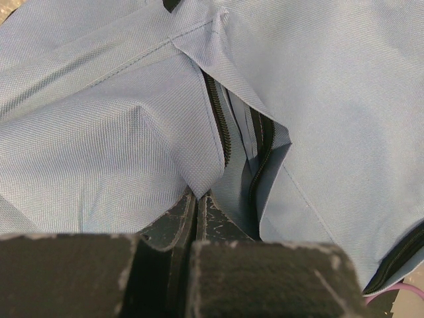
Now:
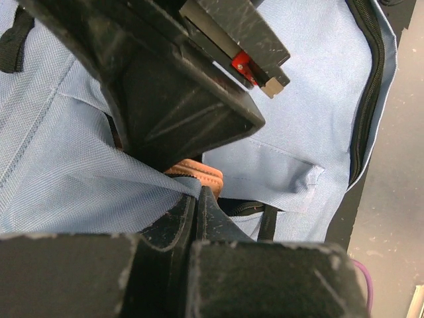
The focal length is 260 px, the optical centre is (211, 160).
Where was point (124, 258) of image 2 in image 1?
on the gripper
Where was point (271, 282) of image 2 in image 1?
on the gripper
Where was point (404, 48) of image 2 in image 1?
out of view
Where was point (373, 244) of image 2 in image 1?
out of view
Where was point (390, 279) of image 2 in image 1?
out of view
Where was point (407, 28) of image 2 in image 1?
out of view
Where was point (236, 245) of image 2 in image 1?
on the gripper
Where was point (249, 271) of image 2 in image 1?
on the gripper
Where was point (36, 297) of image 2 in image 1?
on the gripper
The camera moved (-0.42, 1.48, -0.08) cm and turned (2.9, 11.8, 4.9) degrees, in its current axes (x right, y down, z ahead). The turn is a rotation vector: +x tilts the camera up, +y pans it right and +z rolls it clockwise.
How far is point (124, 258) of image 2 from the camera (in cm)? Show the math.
Match in image 1: it moves with the camera, so can't triangulate
Depth by eye ≈ 3.3 cm
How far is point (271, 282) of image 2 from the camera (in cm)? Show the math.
Match in image 1: it moves with the camera, so can't triangulate
Depth by eye ≈ 3.0 cm
